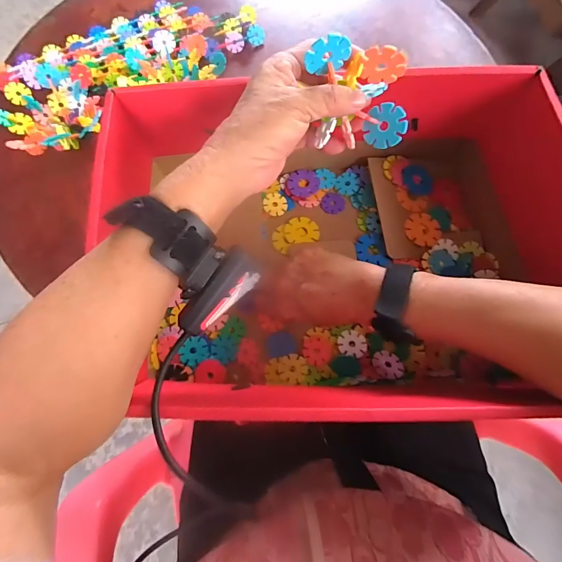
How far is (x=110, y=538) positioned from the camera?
14.70 inches

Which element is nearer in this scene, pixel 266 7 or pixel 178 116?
pixel 178 116

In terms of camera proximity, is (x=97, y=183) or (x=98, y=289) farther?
(x=97, y=183)

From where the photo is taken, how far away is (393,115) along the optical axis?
244mm

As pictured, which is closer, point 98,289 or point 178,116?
point 98,289

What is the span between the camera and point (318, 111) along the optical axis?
0.734ft

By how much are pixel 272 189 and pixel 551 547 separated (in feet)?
2.887

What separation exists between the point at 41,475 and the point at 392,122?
0.966 feet

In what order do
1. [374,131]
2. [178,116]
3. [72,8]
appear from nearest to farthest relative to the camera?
[374,131] < [178,116] < [72,8]

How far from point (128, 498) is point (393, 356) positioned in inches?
12.37

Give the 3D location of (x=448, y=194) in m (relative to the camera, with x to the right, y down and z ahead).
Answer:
(0.215, -0.115, 0.456)

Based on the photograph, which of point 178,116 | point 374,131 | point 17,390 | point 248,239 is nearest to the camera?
point 17,390

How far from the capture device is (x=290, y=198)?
45.7 cm

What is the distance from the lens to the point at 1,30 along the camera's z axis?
102.4 cm

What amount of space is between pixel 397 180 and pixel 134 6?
0.569 m

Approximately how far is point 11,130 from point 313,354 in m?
0.482

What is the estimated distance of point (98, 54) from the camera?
0.514 metres

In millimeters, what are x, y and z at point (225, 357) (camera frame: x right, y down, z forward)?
(-62, 81, 415)

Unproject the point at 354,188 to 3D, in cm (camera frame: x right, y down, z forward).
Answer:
(9.5, -12.5, 45.7)

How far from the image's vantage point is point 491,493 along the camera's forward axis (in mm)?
466

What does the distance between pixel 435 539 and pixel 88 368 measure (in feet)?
0.811

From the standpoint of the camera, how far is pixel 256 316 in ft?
1.376

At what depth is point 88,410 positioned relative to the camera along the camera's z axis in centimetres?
20.2
